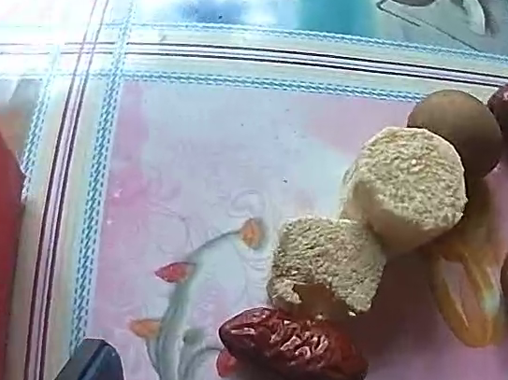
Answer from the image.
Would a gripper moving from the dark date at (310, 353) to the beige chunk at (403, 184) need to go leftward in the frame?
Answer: no
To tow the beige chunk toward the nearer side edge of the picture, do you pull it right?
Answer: yes
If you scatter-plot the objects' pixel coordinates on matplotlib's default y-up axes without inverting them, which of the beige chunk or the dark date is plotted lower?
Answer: the beige chunk
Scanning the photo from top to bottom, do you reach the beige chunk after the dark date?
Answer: no
